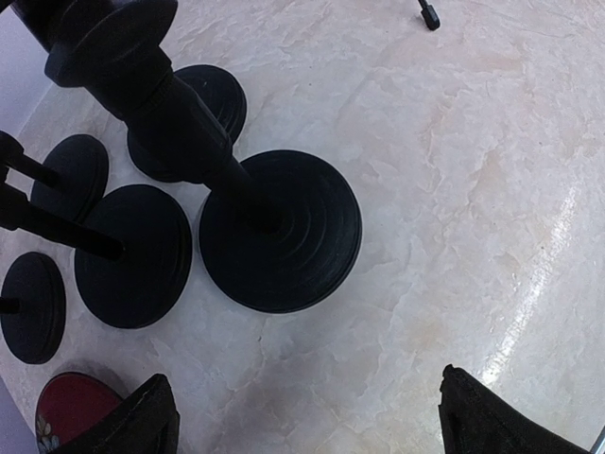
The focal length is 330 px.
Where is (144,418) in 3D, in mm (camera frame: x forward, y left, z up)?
(73, 43, -52)

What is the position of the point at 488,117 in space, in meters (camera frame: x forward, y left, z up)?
(0.217, -0.140, 0.083)

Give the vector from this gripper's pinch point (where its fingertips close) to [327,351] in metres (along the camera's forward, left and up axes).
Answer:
(0.104, -0.014, -0.026)

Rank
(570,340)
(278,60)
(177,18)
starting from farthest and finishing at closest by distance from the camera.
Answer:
(177,18) → (278,60) → (570,340)

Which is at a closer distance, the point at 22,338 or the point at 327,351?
the point at 327,351

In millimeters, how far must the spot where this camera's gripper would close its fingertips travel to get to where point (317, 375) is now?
109

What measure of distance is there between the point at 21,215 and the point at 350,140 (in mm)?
215

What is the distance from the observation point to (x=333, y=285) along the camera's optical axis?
20.2cm

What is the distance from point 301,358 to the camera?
200 millimetres

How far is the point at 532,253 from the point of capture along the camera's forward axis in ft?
0.612

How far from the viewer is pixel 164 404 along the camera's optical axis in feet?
0.286

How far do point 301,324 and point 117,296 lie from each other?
0.457 ft

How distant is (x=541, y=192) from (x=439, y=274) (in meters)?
0.100

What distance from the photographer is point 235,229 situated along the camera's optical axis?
216mm

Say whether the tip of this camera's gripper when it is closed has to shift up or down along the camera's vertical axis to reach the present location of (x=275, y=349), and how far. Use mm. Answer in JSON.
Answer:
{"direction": "down", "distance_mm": 27}

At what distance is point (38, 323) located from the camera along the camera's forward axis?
0.228 metres

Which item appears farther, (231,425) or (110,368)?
(110,368)

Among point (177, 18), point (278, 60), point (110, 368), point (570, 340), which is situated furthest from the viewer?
point (177, 18)

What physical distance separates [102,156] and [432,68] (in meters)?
0.303

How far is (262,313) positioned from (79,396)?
0.173 meters

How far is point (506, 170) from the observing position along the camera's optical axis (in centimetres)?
20.5

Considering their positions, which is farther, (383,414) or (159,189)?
(159,189)

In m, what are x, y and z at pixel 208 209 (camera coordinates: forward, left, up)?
(0.226, 0.066, 0.013)

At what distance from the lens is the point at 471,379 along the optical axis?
80mm

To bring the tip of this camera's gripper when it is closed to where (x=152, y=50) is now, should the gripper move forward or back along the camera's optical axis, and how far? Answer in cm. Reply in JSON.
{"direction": "back", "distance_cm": 2.7}

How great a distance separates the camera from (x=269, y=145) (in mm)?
245
